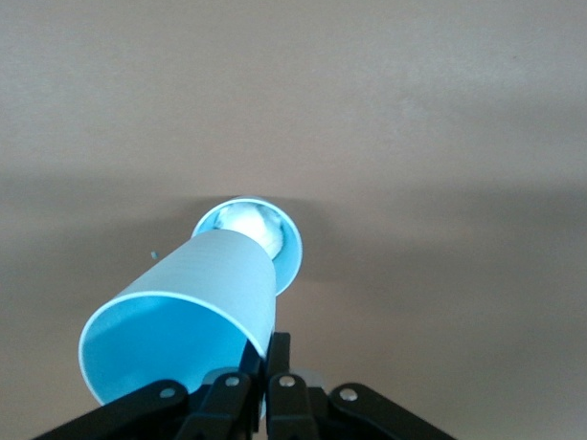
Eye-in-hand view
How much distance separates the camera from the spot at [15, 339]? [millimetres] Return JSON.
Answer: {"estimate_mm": 339}
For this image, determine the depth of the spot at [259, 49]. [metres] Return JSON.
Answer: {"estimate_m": 0.303}
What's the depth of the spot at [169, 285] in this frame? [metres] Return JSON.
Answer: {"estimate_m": 0.142}
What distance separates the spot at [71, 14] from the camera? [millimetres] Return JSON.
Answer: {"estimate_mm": 286}
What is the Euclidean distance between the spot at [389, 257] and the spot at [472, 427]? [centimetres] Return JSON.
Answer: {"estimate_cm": 23.1}
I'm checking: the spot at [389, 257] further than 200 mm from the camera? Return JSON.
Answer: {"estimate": true}
